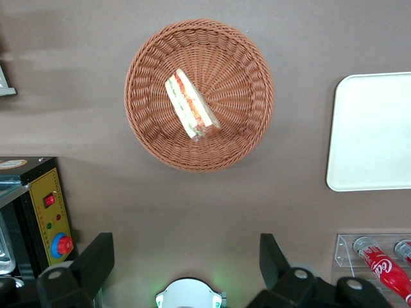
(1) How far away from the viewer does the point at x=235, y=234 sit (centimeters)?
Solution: Estimated at 64.8 cm.
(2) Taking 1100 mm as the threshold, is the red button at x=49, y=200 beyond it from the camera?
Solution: No.
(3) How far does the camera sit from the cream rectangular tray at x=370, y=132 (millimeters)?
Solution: Maybe 553 mm.
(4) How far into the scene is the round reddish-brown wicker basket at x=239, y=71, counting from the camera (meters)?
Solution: 0.505 m from the camera.
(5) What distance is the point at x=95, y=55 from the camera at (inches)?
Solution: The depth is 20.3 in.
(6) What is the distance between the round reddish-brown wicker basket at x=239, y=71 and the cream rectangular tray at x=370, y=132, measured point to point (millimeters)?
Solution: It's about 325 mm.
